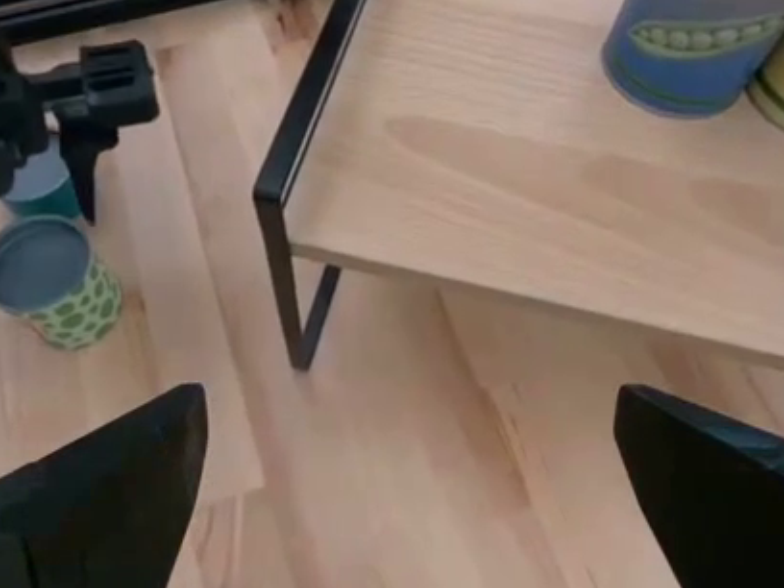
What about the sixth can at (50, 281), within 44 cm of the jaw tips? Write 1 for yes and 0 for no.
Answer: 1
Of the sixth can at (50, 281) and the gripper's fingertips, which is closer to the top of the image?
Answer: the sixth can at (50, 281)
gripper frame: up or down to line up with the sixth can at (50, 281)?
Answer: down
